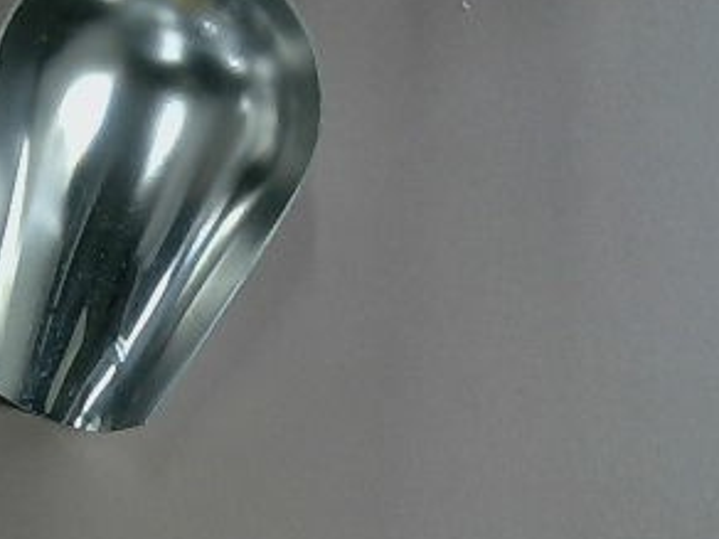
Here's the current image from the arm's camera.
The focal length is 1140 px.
Q1. For this image, determine the depth of the surface at (104, 153). Use metres. Reply in plain English.
A1. 0.338 m or so.

Q2. How far is it from the surface at (478, 45) over to the surface at (441, 55)? Use metres. Reply in plain English.
A2. My estimate is 0.012 m.

Q3. Estimate the distance between the camera and the surface at (441, 55). Use metres. Reply in plain English.
A3. The depth is 0.381 m.

Q4. Report the depth value at the surface at (412, 198). Use metres. Reply in plain English.
A4. It's 0.373 m away.

Q5. So how far away from us is the surface at (478, 45) in this picture? Use metres. Reply in plain English.
A5. Roughly 0.383 m from the viewpoint.

Q6. I need the actual distance from the surface at (77, 451) to the surface at (272, 350), not the on-screen one. Use metres. Reply in plain English.
A6. roughly 0.069 m

